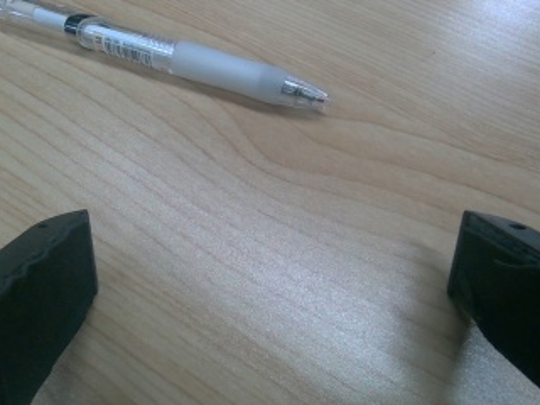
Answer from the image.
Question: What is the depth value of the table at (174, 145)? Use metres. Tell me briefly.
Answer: Roughly 0.116 m.

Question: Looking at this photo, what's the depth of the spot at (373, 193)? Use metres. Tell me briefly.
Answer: The spot at (373, 193) sits about 0.113 m away.

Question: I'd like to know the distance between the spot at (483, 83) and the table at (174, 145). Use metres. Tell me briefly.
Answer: About 0.111 m.

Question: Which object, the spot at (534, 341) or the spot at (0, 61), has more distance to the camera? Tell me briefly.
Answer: The more distant is the spot at (0, 61).

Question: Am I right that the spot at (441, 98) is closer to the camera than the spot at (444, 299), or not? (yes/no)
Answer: no

